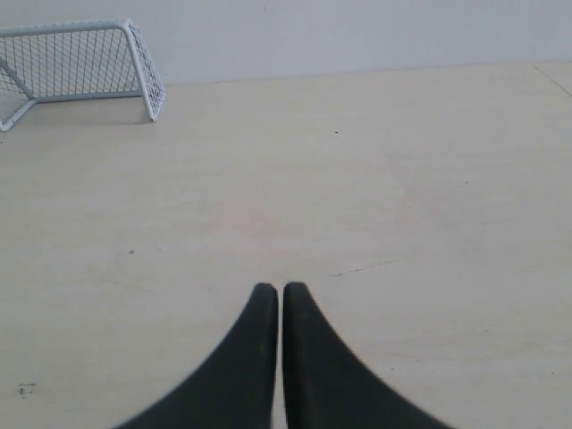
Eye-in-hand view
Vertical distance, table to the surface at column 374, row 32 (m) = 0.064
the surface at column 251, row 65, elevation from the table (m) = 0.027
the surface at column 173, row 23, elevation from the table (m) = 0.096
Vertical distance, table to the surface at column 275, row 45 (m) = 0.055
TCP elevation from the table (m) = 0.166
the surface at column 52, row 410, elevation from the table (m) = 0.000
